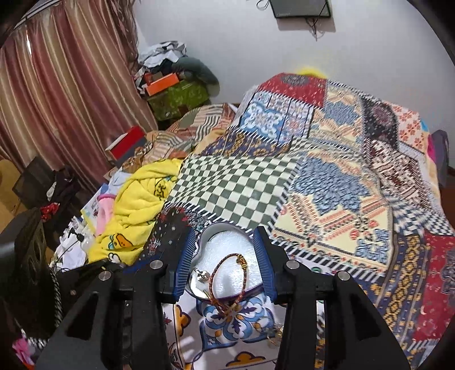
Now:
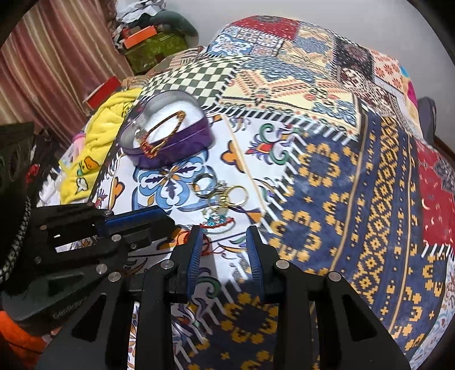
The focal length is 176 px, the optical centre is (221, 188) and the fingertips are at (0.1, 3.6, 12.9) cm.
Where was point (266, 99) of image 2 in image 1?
[317, 241]
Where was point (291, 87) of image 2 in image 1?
[340, 223]
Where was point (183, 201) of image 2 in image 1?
[247, 335]
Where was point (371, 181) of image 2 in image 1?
[386, 304]
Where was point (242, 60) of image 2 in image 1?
[291, 172]
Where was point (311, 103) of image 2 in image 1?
[355, 243]
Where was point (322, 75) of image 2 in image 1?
[363, 185]
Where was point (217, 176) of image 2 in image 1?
[274, 319]
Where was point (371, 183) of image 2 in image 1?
[386, 306]
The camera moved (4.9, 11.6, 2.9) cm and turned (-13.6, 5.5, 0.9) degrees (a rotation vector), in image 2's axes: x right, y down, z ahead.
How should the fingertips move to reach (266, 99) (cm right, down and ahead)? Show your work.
Same point in image 1: (317, 241)
Lens distortion: too large to triangulate
Depth by eye ≈ 17.6 cm
Right of the camera ≈ 5.0 cm
Down from the camera ≈ -10.0 cm
Offset = (right, down, depth) - fingertips = (5.0, -10.0, 17.6) - (0.1, 3.6, 12.9) = (4.9, -13.6, 4.7) cm
If I closed now, would that point be between the fingertips? no
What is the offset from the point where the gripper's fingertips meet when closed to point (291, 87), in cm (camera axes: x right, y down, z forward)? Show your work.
Same point in image 1: (340, 223)
Lens distortion: too large to triangulate
Depth by eye ≈ 17.2 cm
Right of the camera ≈ 8.3 cm
Down from the camera ≈ -11.9 cm
Offset = (right, down, depth) - fingertips = (8.3, -11.9, 17.2) - (0.1, 3.6, 12.9) = (8.2, -15.5, 4.3) cm
If I closed now, would that point be between the fingertips? no
